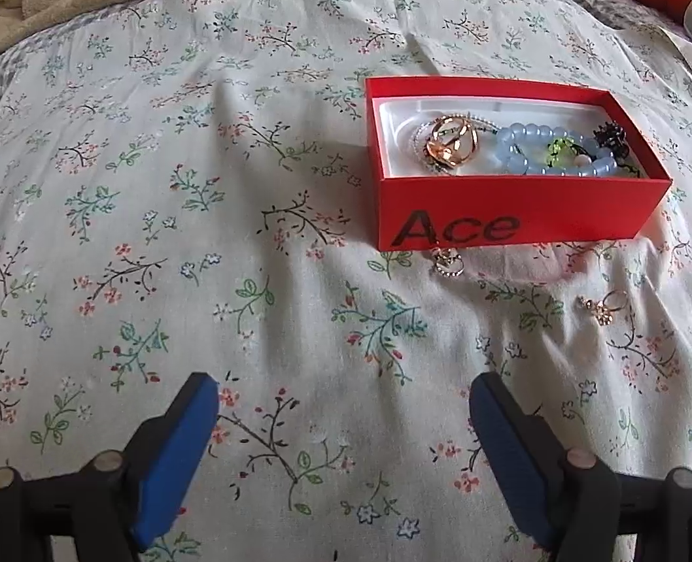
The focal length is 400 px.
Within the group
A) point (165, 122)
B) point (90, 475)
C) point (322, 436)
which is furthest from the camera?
point (165, 122)

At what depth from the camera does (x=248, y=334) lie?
7.79 inches

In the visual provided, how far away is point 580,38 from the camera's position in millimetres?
384

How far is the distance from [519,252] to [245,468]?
0.186 m

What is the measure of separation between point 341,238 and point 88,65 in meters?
0.447

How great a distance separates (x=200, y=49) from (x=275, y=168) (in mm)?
272

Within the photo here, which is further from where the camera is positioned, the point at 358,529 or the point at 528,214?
the point at 528,214

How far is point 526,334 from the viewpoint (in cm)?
19.6

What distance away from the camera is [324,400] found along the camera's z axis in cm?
18.0

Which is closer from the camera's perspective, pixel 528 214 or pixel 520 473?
pixel 520 473

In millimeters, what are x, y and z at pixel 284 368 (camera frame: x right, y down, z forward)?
(-30, 42, 189)

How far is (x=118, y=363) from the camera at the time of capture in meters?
0.181

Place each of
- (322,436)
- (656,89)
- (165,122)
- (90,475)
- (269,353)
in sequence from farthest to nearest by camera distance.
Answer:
(656,89)
(165,122)
(269,353)
(322,436)
(90,475)

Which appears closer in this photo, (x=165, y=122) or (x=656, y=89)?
(x=165, y=122)

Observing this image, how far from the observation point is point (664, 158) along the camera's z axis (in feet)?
0.905

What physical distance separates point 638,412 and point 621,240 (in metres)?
0.119

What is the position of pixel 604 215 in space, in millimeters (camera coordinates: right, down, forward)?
(154, -38, 201)

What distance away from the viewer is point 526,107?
9.07 inches

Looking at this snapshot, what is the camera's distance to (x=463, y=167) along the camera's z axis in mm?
212

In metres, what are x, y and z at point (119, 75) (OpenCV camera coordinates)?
(-0.265, -0.241, 0.373)

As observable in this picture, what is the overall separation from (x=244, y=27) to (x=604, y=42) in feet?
1.530

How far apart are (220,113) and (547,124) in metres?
0.243

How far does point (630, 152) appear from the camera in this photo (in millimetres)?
206
